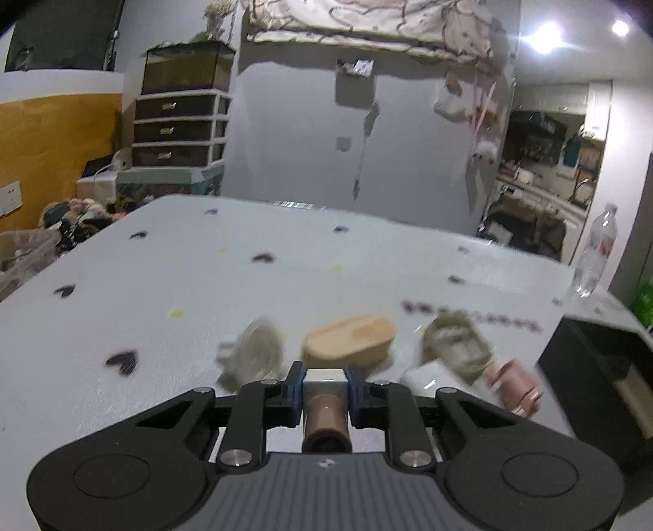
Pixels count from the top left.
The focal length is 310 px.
Seen from the camera, which is farther off, the surface at x=399, y=184 or the surface at x=425, y=250?
Answer:
surface at x=399, y=184
Not the pixel distance, the real one: how far is the surface at x=399, y=184 from the surface at x=107, y=348 (cm)? Leave out the unit.
Answer:
114
What's the depth of the surface at x=107, y=348 in this frame (cm)? Leave out the unit.
Answer:
21
What depth does the camera see the surface at x=143, y=138 at (cm)? Leave out the unit.
Answer:
82
